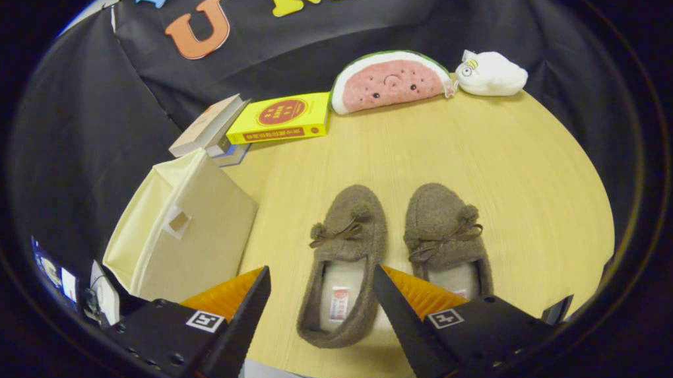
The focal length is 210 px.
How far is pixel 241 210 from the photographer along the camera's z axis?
332 mm

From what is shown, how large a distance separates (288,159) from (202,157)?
19.9 centimetres

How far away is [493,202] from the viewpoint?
0.806ft

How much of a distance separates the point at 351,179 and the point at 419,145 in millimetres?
145

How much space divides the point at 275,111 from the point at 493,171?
0.520 metres

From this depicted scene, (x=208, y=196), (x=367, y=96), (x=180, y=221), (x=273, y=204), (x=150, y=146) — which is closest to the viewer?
(x=180, y=221)

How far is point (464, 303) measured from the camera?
0.242ft

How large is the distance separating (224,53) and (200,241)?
2.721 ft

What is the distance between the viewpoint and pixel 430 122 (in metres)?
0.392

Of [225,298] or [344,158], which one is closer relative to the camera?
[225,298]

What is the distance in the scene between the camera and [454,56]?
0.544m

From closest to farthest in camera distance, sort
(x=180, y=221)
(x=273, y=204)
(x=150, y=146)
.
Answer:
(x=180, y=221) → (x=273, y=204) → (x=150, y=146)

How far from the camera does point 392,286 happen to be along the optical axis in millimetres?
114

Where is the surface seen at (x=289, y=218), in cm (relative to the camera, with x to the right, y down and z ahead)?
(-7.5, 5.6, 33.6)

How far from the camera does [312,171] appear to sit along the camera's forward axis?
0.394 metres

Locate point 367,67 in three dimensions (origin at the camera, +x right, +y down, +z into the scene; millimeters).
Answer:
(73, -309, 399)

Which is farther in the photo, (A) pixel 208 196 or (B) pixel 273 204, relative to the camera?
(B) pixel 273 204

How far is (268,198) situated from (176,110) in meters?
0.946

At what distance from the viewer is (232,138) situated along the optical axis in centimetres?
49.5

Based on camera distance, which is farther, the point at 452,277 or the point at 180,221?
the point at 180,221

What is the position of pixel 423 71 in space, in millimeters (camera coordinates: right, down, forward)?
(203, -299, 380)

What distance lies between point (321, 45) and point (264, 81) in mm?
284

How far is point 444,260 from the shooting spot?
15.9 cm
